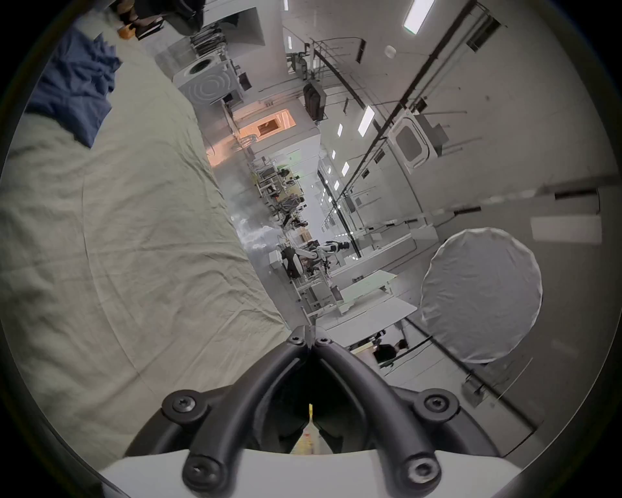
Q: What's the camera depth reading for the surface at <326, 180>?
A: 24.7 feet
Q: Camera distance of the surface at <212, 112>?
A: 6.5 feet
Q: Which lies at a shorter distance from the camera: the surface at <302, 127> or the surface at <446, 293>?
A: the surface at <446, 293>
